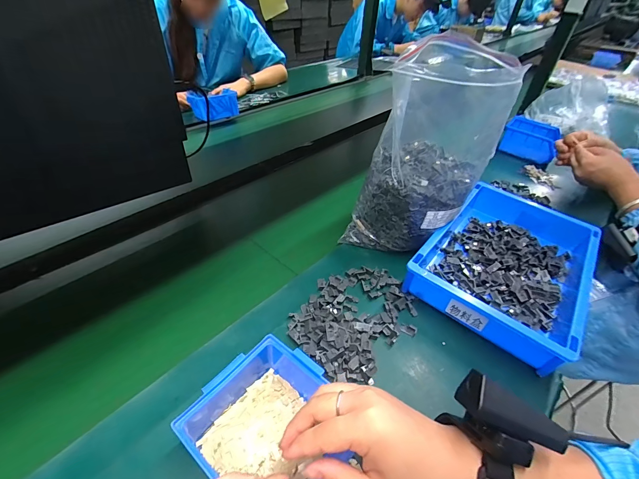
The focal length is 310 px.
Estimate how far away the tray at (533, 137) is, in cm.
84.0
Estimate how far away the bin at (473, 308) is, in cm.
49.7
